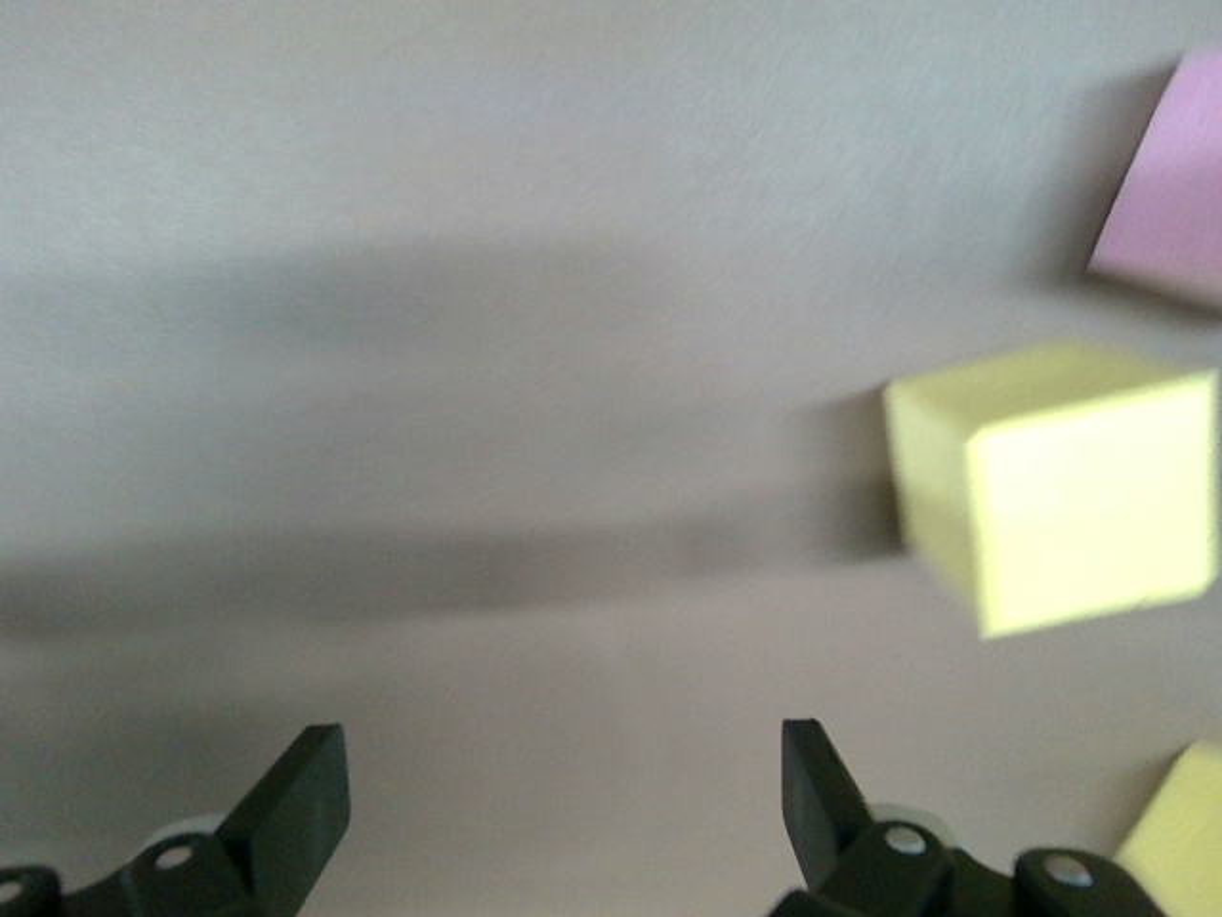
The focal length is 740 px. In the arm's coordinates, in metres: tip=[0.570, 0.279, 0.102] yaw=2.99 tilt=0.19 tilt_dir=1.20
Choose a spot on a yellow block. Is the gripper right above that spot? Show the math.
Yellow block: at (1051, 488)
Spot straight below the gripper: (594, 539)
Offset right in the image ~ 0.123 m
Offset up in the image ~ 0.041 m
Image right, in the arm's axes = (cos(yaw), sin(yaw)) = (cos(2.99), sin(2.99)) = (-0.989, 0.151)
Image up, in the arm's axes = (-sin(yaw), cos(yaw)) = (-0.151, -0.989)
Move = offset right * image right + offset up * image up = 0.123 * (-0.989, 0.151) + 0.041 * (-0.151, -0.989) = (-0.128, -0.022) m
Target = tip + move = (0.570, 0.279) + (-0.128, -0.022) = (0.442, 0.257) m
Length of the move = sqrt((-0.128)**2 + (-0.022)**2) = 0.130 m
Lined up (within 0.02 m)? 0.130 >= 0.02, so no
